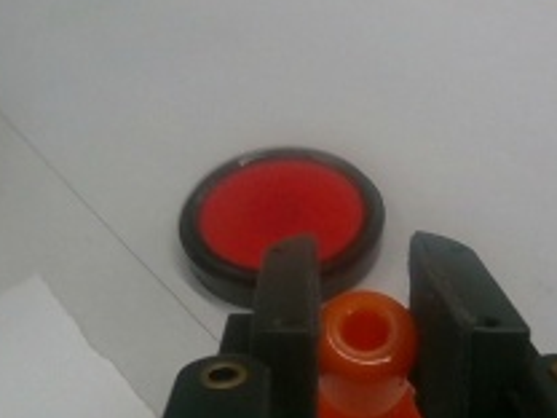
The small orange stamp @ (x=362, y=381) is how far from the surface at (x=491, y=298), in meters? Approx. 0.023 meters.
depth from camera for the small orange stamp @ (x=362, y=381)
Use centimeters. Approx. 8.5 centimeters.
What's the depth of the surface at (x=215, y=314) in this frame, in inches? Approx. 7.2 inches.
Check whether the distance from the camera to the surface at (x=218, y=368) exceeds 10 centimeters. No.
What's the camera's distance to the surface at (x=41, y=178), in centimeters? Approx. 24.5 centimeters.
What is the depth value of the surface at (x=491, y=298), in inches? Approx. 3.0 inches.
